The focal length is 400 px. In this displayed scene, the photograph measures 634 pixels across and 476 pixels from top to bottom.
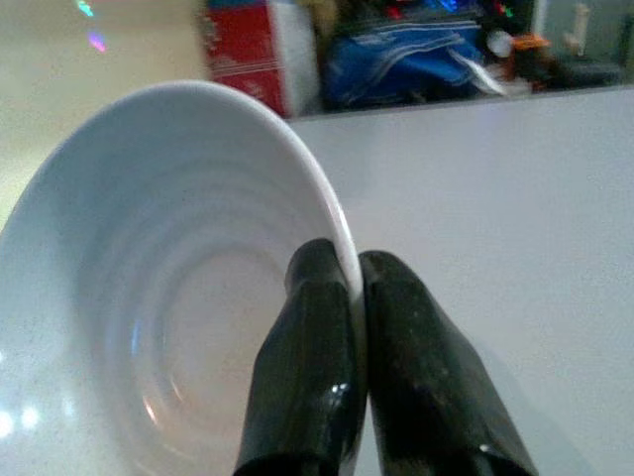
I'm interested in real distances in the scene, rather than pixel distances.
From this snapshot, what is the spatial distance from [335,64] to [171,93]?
32.13 inches

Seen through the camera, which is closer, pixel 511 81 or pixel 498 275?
pixel 498 275

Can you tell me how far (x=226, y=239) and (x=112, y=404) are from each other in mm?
76

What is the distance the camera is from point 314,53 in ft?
3.33

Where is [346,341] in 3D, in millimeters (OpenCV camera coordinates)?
(5, 17, 63)

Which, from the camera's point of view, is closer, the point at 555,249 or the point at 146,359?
the point at 146,359

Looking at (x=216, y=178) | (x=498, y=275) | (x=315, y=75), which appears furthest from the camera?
(x=315, y=75)

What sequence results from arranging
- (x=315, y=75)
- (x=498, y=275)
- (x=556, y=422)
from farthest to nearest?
(x=315, y=75)
(x=498, y=275)
(x=556, y=422)

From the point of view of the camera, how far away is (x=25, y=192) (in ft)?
0.46

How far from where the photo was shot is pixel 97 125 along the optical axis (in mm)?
128

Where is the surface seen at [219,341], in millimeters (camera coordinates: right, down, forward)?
(-35, 39, 143)

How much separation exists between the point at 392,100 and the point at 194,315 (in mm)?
791

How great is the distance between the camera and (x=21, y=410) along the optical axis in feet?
0.47

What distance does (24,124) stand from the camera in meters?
0.40

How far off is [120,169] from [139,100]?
0.113 ft

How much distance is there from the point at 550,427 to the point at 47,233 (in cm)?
21.8

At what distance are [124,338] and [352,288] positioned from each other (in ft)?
0.39

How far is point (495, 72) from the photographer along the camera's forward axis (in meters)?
0.82

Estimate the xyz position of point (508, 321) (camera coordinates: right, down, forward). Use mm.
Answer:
(111, 51, 232)

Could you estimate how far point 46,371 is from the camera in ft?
0.49

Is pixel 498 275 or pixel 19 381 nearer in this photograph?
pixel 19 381

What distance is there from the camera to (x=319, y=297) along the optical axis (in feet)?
0.22

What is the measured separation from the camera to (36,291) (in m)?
0.15
